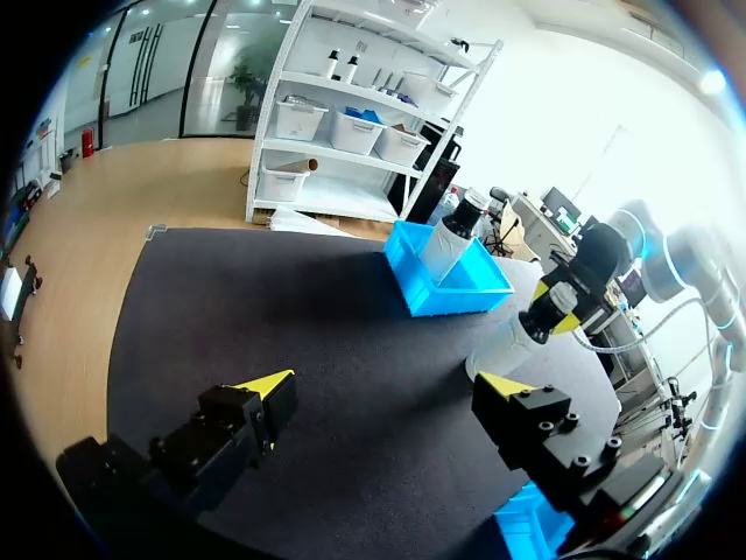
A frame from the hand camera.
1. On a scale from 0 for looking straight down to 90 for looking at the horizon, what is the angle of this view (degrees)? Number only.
48
